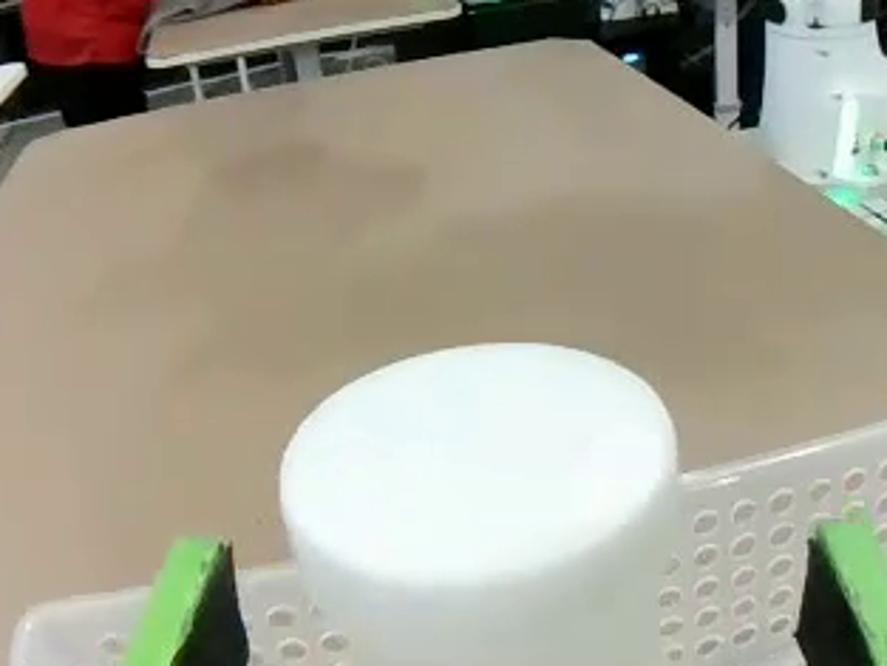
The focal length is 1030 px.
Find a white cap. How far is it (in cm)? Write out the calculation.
Position in the image: (477, 494)
Endpoints: (281, 503), (675, 503)
Span in the image = 675 - 281 = 394 px
Real span: about 4.5 cm
Distance from the camera = focal length * real span / span in the image = 1030 * 4.5 / 394 = 11.8 cm
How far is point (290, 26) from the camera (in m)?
1.876
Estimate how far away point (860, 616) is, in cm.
11.5
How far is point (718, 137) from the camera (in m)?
0.757
